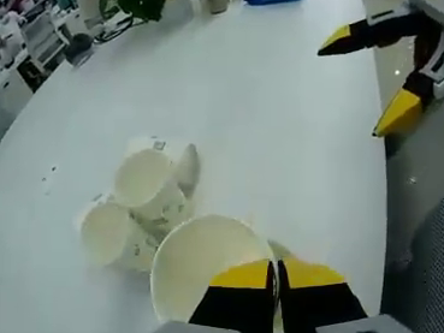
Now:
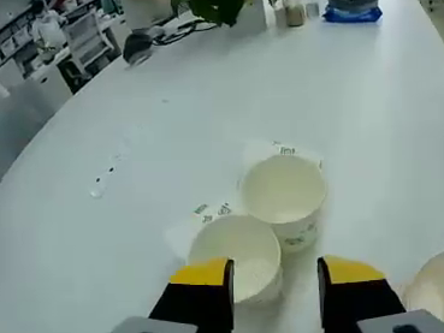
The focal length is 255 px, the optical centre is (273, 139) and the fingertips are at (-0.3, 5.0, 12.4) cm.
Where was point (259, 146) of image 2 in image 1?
[140, 139]
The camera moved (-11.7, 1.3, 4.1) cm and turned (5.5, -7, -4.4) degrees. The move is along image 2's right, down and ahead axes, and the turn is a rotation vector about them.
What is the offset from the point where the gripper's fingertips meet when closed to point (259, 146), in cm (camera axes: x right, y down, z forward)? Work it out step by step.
Match in image 1: (140, 139)
Lens distortion: too large to triangulate
Depth by eye ≈ 27.8 cm
Right of the camera = (x - centre x) · depth / focal length = (259 - 273) · 27.8 / 255 = -1.5 cm
Down from the camera = (y - centre y) · depth / focal length = (146 - 139) · 27.8 / 255 = 0.8 cm
Offset = (right, down, depth) - fingertips = (-1.5, 0.8, 27.8) - (-0.3, 5.0, 12.4) = (-1.2, -4.2, 15.4) cm
Between the fingers? no
